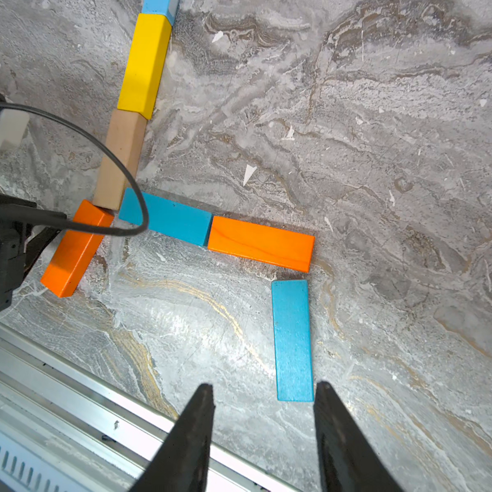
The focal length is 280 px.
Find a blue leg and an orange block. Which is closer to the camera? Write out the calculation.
Blue leg: pixel (292, 340), depth ~ 22.5 cm
Orange block: pixel (76, 249), depth ~ 26.8 cm
Depths: 22.5 < 26.8
Answer: blue leg
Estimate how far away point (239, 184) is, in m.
0.256
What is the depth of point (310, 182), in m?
0.244
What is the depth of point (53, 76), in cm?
30.6
